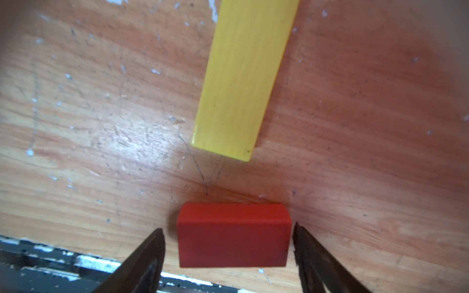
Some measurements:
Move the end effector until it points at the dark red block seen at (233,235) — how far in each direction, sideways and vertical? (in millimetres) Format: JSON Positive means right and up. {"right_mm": 1, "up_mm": 9}
